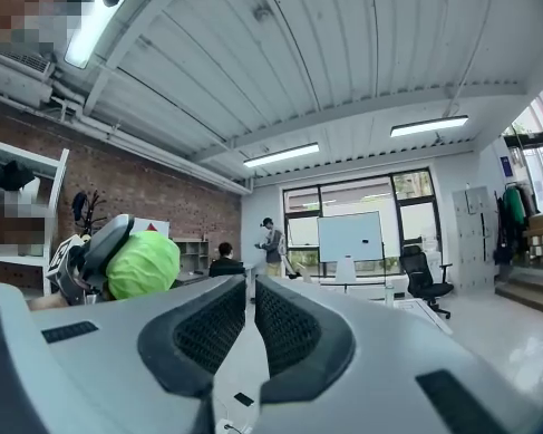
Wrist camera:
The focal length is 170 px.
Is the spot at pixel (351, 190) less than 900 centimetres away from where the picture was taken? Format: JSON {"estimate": true}
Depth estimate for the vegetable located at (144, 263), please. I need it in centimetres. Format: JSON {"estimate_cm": 14.5}
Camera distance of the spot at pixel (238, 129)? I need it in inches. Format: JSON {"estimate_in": 88.0}
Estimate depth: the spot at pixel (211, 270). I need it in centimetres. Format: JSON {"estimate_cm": 219.1}
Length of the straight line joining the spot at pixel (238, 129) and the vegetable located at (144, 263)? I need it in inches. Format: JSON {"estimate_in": 98.5}
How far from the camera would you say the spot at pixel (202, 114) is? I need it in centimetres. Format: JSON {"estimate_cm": 180.3}
